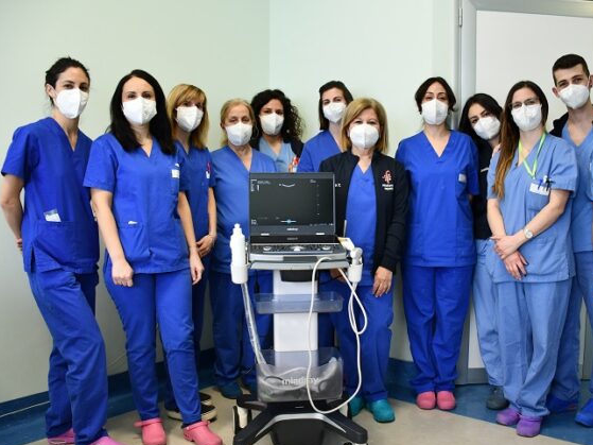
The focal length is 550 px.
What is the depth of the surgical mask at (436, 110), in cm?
274.2
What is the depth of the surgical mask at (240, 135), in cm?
298.0
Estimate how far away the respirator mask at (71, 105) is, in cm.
241.0
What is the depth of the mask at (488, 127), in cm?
293.0
